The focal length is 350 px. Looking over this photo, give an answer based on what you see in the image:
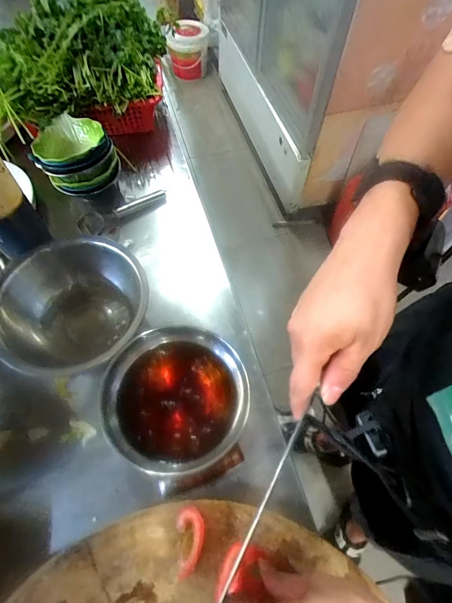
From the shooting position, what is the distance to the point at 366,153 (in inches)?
55.85

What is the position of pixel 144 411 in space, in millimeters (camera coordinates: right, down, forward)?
(-101, 136, 437)

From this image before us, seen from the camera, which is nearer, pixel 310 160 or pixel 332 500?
pixel 332 500

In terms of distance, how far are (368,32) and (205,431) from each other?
1.25 meters

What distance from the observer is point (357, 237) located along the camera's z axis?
26.5 centimetres

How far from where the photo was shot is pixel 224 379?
456 millimetres

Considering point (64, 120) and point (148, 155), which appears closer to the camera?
point (64, 120)

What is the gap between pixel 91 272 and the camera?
0.55m

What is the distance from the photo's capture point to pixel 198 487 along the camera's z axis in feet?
1.45

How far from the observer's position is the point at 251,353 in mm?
520

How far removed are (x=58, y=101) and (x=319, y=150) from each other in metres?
1.05

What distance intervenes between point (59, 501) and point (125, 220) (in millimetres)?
450

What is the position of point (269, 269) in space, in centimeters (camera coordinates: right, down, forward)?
(19.1, -14.3, 156.5)

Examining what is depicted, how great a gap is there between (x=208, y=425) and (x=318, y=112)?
1220 mm

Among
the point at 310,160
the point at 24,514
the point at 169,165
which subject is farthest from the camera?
the point at 310,160

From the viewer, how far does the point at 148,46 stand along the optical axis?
719 millimetres

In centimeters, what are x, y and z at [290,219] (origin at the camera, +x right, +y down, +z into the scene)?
(30.2, -38.1, 165.0)

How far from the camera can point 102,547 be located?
35.1cm

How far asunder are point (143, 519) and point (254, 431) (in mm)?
179

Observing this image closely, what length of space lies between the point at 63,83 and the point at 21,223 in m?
0.30

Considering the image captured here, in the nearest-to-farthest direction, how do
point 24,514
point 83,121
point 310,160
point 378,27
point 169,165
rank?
point 24,514 < point 83,121 < point 169,165 < point 378,27 < point 310,160

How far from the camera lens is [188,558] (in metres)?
0.34
